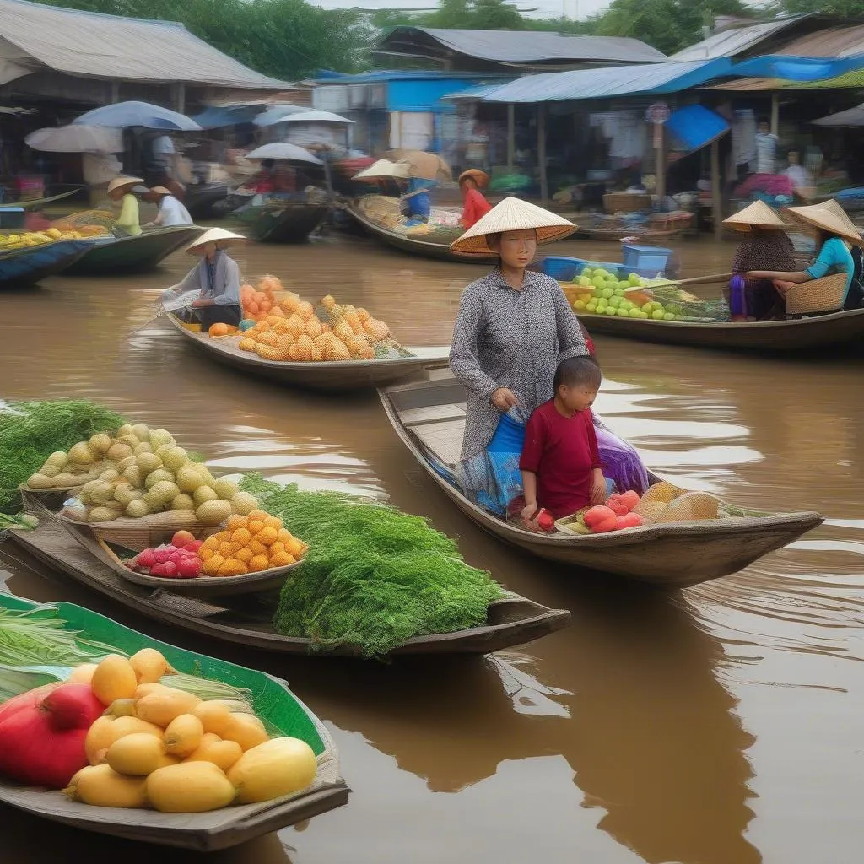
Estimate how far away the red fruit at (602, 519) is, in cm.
405.9
